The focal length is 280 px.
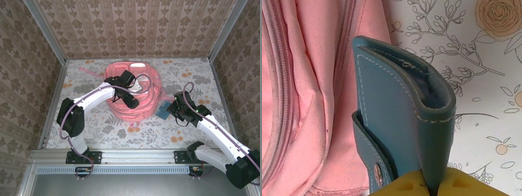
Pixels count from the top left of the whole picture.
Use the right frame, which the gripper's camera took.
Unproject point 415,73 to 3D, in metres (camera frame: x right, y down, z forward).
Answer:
(0.008, -0.008, 0.097)

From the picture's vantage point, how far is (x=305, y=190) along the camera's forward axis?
8.65 inches

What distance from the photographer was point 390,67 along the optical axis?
0.097 m

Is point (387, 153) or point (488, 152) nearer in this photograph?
point (387, 153)

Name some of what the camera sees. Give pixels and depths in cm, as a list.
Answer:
- teal book [405,115]: 9.5 cm

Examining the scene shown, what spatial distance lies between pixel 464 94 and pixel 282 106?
131 mm

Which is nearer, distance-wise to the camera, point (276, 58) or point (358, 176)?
point (276, 58)

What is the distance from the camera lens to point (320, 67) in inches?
7.74

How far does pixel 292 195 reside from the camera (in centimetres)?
22.4

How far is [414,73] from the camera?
97 mm

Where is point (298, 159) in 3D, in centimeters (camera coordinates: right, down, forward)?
(-6.3, 4.1, 20.3)

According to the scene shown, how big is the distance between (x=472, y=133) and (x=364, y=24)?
11.9 centimetres

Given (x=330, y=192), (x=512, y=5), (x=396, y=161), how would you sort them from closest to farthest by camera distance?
(x=396, y=161)
(x=512, y=5)
(x=330, y=192)

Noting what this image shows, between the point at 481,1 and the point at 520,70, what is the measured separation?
59 millimetres

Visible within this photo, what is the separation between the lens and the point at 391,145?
0.390 ft

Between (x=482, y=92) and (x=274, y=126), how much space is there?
14.9 centimetres

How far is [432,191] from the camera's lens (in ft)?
0.256

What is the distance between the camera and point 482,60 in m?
0.203
